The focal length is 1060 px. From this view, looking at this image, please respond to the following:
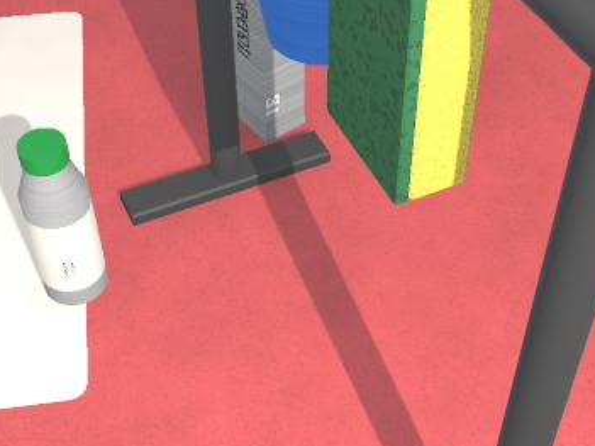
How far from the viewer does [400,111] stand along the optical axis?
0.392 meters

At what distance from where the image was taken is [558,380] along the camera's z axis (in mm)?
404

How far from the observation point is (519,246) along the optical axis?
0.763m

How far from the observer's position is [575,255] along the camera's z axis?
352 millimetres

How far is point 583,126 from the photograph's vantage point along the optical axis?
31.9 centimetres
